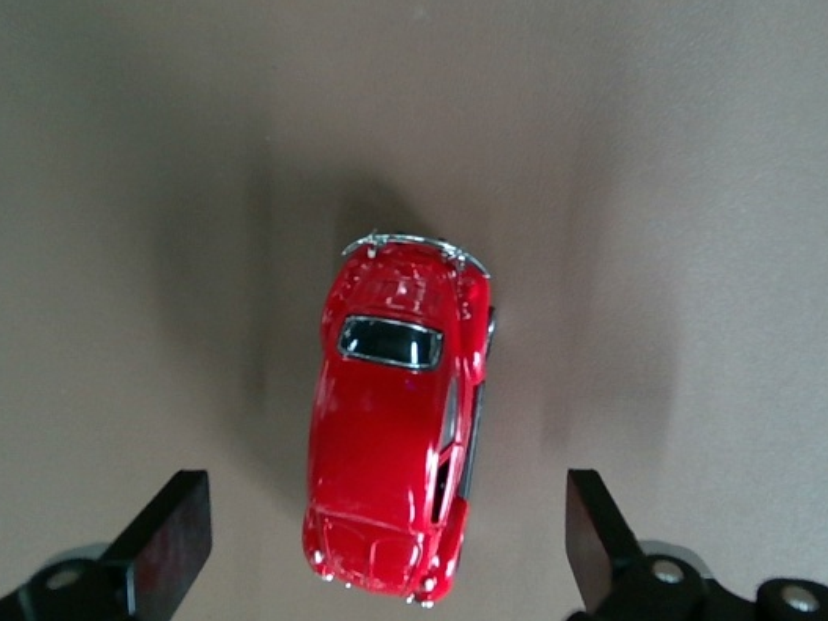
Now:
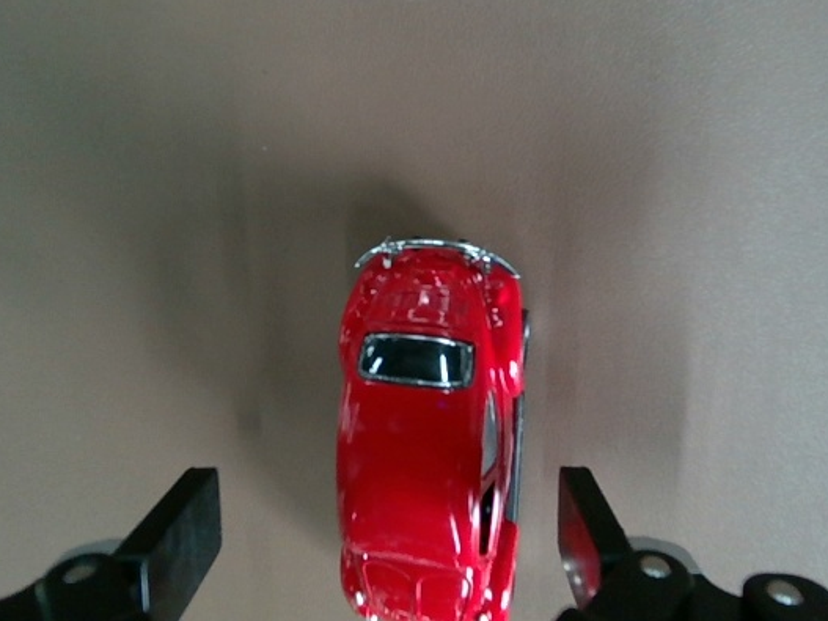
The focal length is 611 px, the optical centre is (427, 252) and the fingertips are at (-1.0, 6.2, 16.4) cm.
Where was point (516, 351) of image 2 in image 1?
[480, 343]
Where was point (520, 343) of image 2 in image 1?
[485, 336]
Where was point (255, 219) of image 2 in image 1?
[254, 205]
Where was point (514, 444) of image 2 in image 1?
[471, 427]
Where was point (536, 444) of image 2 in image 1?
[492, 430]
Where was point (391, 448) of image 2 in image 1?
[360, 421]
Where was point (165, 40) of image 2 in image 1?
[188, 30]
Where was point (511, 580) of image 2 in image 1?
[457, 552]
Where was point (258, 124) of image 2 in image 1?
[264, 118]
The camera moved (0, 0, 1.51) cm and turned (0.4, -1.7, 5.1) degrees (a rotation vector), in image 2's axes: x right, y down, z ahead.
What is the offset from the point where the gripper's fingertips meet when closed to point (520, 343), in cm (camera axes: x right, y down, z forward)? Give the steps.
In image 1: (485, 336)
Lens distortion: small
Without the rotation = (485, 336) rotated by (-0.4, 1.7, -5.1) degrees = (511, 334)
Shift in x = 511 - 520 = -9 px, too small to triangulate
Depth ≈ 14.9 cm
Right of the camera = (x - centre x) · depth / focal length = (520 - 427) · 14.9 / 611 = 2.3 cm
Down from the camera = (y - centre y) · depth / focal length = (343 - 252) · 14.9 / 611 = 2.2 cm
Offset = (right, down, depth) - fingertips = (2.3, 2.2, 14.9) - (-1.0, 6.2, 16.4) = (3.3, -4.0, -1.5) cm
Is that point where the fingertips would close? no
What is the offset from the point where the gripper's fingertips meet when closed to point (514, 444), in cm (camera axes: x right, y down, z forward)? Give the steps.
In image 1: (471, 427)
Lens distortion: small
Without the rotation = (471, 427) rotated by (-0.4, 1.7, -5.1) degrees = (505, 427)
Shift in y = 427 - 444 = -17 px
Pixels from centre = 427 - 252 = 175 px
Depth = (focal length · move down - pixels from centre · move ahead) / shift = (611 · 0 - 175 · 1.51) / (-17) = (0 - 264.25) / (-17) = -264.25 / (-17) = 15.5 cm
Right of the camera = (x - centre x) · depth / focal length = (514 - 427) · 15.5 / 611 = 2.2 cm
Down from the camera = (y - centre y) · depth / focal length = (444 - 252) · 15.5 / 611 = 4.9 cm
Offset = (right, down, depth) - fingertips = (2.2, 4.9, 15.5) - (-1.0, 6.2, 16.4) = (3.2, -1.3, -0.9) cm
Is that point where the fingertips would close? maybe
